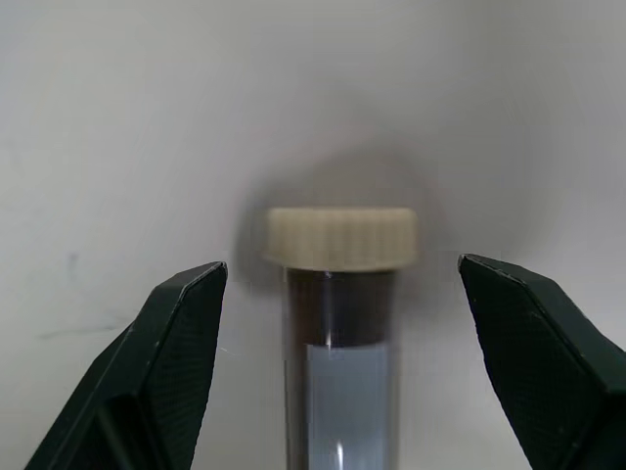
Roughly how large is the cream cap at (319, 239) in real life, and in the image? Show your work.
Physical span: about 3.6 cm
Opposite edges: (264, 239), (417, 239)
Span in pixels = 417 - 264 = 153 px
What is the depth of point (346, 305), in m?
0.086
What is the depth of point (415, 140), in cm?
10.7
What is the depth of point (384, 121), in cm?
10.7
